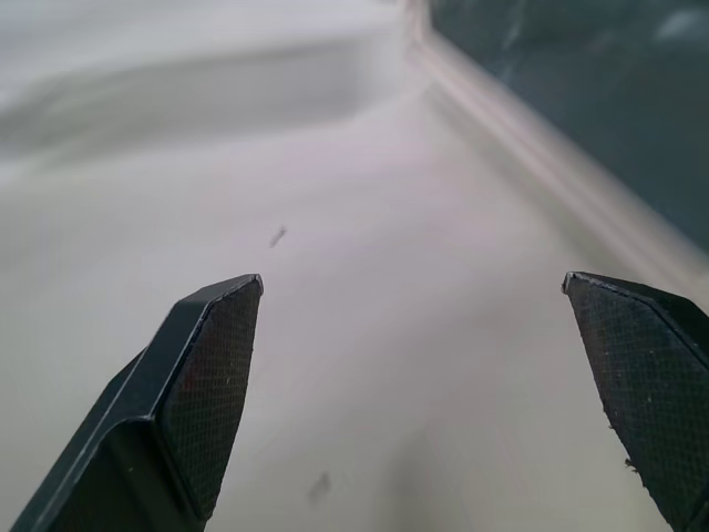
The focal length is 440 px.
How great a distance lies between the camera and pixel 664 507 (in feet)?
0.223

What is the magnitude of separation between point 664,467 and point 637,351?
1.8cm

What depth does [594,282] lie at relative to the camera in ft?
0.300

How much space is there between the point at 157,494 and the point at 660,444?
0.078 metres

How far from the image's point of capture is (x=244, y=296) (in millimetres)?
91

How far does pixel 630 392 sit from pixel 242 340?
0.241 ft

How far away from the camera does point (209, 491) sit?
7.0cm

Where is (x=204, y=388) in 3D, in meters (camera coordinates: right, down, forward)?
(-0.023, 0.019, 0.069)

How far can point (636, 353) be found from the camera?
7.6 centimetres

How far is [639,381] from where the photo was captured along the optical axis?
0.075 metres

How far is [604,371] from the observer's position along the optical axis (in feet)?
0.283

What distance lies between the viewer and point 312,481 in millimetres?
120

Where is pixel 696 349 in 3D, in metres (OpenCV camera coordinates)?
(0.052, 0.013, 0.064)

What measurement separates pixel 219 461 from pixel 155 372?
0.022 metres

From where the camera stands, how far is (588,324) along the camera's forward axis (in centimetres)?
9.3

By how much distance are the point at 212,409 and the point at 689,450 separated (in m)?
0.073

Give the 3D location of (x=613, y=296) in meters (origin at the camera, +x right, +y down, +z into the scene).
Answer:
(0.051, 0.006, 0.084)

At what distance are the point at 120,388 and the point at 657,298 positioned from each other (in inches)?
3.44
